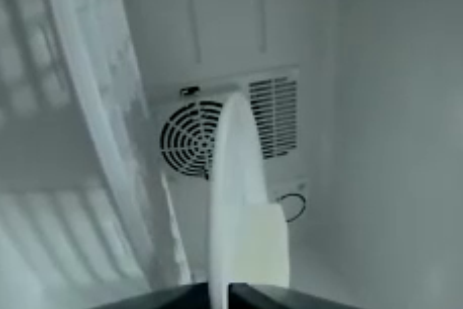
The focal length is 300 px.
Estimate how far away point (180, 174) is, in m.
0.281
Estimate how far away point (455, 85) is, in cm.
15.3
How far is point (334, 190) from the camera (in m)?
0.314
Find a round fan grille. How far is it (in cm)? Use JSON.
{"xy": [189, 128], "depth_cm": 25.8}
